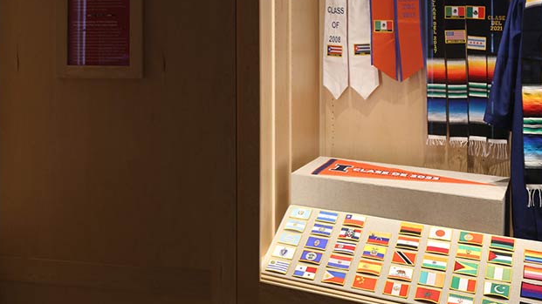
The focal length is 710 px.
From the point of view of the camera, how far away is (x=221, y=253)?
3.01 meters

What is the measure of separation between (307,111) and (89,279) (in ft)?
4.14

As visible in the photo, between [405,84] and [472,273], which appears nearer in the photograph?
[472,273]

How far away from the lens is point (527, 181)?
3019 mm

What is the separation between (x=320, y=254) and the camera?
2973 mm

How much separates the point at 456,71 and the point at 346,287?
1114 millimetres

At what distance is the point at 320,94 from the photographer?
348 cm

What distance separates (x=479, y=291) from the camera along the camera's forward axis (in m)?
2.73

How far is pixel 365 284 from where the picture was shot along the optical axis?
9.30ft

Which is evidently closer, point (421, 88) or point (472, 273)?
point (472, 273)

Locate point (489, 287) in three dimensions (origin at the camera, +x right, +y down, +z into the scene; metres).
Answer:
(0.79, 0.50, 2.73)

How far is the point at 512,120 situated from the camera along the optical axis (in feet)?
10.1

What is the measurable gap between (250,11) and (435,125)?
1.05 m

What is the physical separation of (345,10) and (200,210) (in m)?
1.17

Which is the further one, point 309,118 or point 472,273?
point 309,118

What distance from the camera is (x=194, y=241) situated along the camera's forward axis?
9.95 ft

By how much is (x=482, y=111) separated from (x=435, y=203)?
54 cm

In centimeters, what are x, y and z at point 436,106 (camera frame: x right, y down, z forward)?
(75, -21, 332)

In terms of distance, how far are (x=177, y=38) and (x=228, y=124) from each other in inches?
16.7

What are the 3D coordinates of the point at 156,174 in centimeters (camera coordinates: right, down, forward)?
(-49, 10, 304)

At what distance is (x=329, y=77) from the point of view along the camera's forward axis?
344 cm
